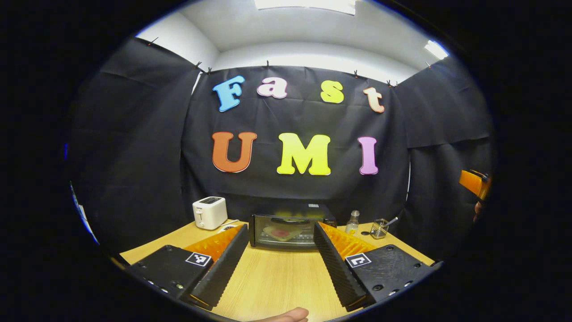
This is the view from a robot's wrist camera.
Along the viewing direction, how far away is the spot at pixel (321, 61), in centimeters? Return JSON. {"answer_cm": 97.7}
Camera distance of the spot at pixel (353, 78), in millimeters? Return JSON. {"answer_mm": 917}
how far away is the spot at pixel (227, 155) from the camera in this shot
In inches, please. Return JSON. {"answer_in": 34.4}
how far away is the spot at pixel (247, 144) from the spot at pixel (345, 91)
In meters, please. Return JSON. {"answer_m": 0.881}
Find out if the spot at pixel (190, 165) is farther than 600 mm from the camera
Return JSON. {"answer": true}
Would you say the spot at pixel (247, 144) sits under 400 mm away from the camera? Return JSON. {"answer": false}
